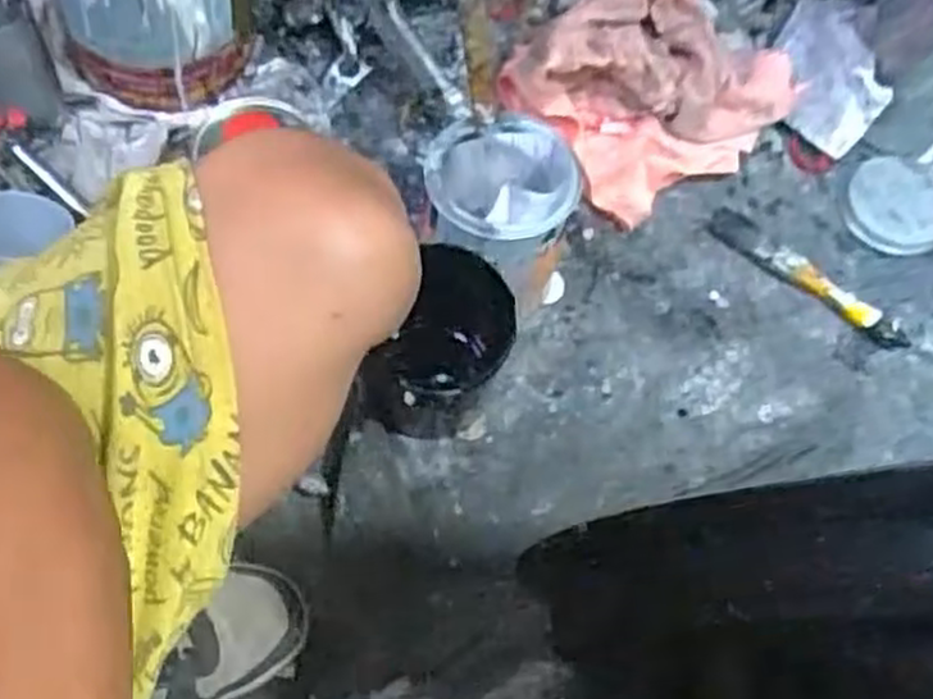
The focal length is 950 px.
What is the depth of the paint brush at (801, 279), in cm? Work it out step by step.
Edge pixels: (712, 214), (908, 347)
Real size across the view ≈ 19.1 cm
Apparent size = sqrt((908 - 712)^2 + (347 - 214)^2) = 237 px
Distance from the camera = focal length * real size / apparent size = 950 * 19.1 / 237 = 76.6 cm
